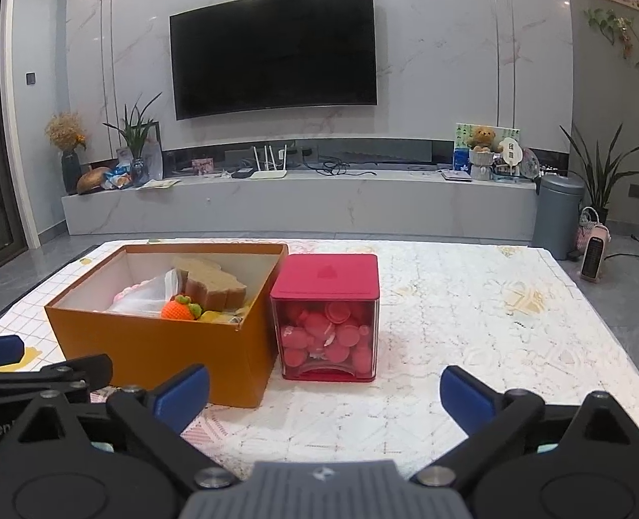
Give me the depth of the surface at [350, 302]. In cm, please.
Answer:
38.5 centimeters
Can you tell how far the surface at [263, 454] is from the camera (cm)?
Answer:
32.6 centimeters
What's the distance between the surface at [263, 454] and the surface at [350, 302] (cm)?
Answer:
17.7 centimeters
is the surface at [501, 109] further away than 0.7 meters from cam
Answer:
yes
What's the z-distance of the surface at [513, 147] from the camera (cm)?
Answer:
176.3 centimeters
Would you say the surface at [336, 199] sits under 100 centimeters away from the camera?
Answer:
no
